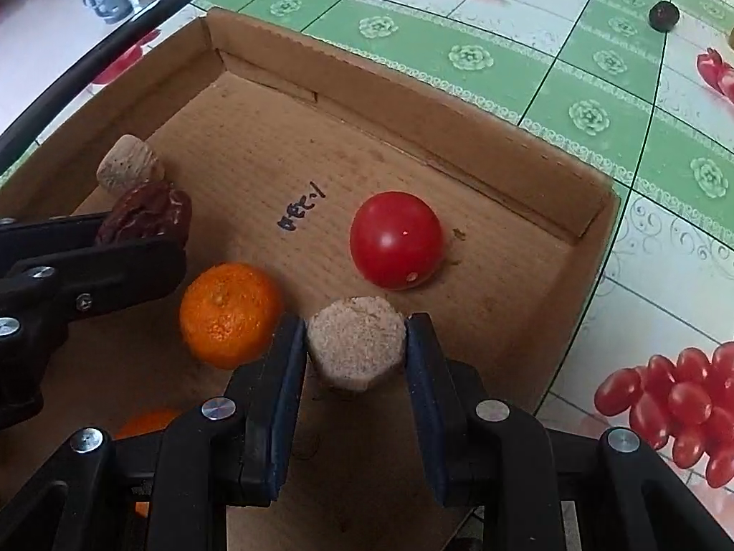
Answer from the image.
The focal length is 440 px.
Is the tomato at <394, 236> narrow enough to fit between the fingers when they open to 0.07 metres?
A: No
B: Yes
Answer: B: Yes
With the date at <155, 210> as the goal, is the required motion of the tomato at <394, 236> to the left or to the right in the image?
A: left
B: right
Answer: A: left
